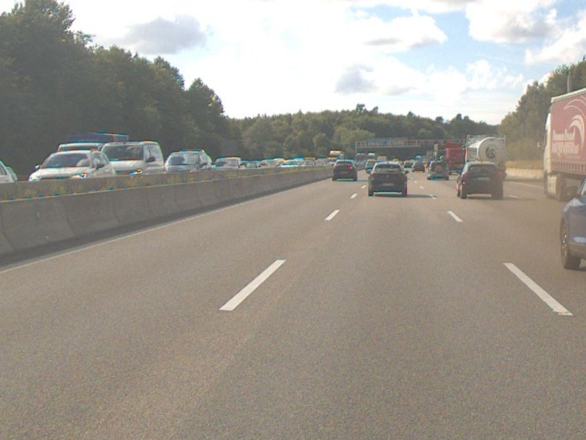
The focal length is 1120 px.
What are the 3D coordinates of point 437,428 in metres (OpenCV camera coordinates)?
(0.84, 1.15, 6.52)

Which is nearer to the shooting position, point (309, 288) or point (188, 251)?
point (309, 288)

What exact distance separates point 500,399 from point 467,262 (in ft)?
32.8

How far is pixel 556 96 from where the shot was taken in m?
44.8

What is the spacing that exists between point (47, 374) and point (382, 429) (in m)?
2.89

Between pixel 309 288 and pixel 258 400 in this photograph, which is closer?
pixel 258 400

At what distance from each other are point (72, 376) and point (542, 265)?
973 centimetres

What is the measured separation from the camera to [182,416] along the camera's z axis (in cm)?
702

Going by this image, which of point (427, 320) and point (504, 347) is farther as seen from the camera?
point (427, 320)

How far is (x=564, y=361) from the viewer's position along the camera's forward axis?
28.0ft

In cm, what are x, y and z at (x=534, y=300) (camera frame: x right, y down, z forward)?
(268, 86, 1237)

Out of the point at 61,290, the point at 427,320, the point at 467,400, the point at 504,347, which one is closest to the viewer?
the point at 467,400

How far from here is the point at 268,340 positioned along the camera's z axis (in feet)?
32.0

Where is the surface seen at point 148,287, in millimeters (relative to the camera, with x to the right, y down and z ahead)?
(-1732, 771, 13922)

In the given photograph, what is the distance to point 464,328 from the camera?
33.9 ft

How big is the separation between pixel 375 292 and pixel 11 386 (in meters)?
6.10

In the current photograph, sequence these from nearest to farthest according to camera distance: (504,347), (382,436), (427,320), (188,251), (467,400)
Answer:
(382,436), (467,400), (504,347), (427,320), (188,251)

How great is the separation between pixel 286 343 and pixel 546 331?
240 cm

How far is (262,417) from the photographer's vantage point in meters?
6.92

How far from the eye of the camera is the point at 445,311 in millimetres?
11568

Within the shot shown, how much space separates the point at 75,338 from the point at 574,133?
33014 millimetres

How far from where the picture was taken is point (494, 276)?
14887 mm

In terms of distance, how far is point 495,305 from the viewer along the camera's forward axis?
39.2 feet
